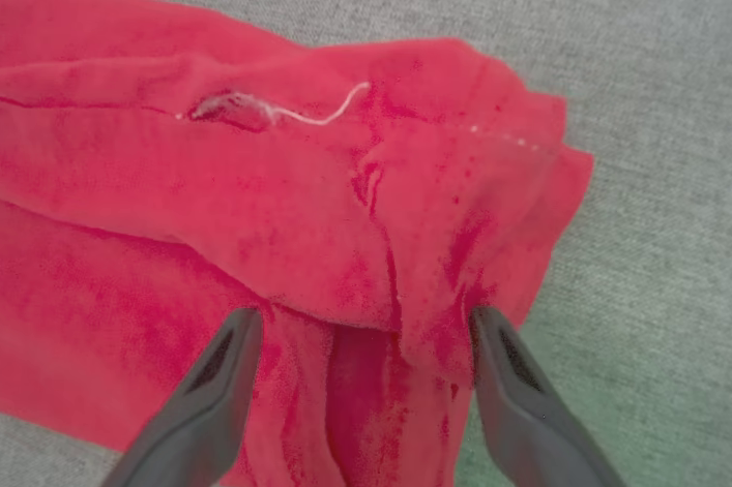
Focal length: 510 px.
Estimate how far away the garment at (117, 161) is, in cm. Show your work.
Physical size ≈ 12.6 cm
Edges: (61, 431), (151, 1)
Size in the image = √((151 − 61)² + (431 − 1)²) = 439 px
Depth = focal length × physical size ÷ size in the image = 510 × 12.6 ÷ 439 = 14.6 cm
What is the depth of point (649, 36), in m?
0.127
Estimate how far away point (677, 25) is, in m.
0.127
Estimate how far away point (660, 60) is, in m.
0.126
